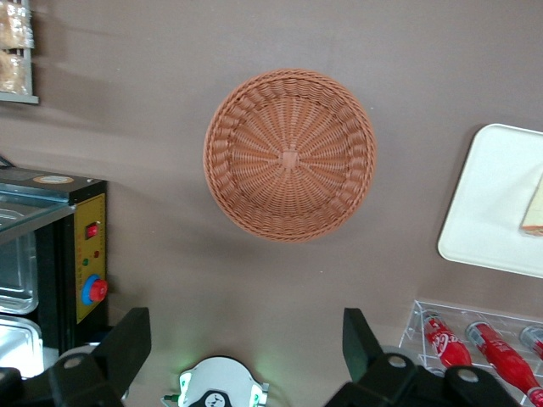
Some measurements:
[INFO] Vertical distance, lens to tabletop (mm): 618
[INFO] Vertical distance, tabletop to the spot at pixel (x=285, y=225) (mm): 35
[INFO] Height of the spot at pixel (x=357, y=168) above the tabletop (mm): 30
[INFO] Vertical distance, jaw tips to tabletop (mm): 473
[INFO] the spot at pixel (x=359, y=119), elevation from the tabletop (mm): 51
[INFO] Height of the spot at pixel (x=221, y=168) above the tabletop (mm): 31
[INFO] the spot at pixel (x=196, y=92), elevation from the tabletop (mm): 0
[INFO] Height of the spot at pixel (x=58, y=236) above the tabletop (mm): 129
